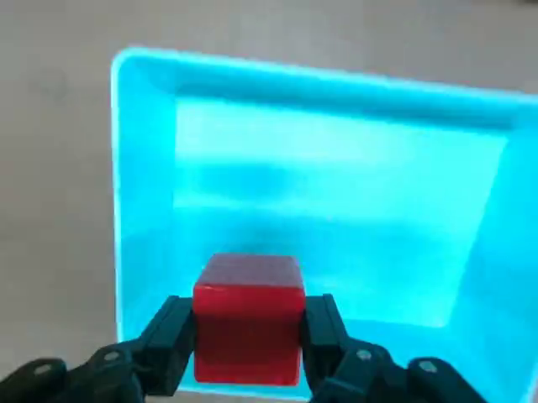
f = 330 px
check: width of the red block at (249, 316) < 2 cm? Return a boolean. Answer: False
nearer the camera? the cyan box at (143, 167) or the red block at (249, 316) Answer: The red block
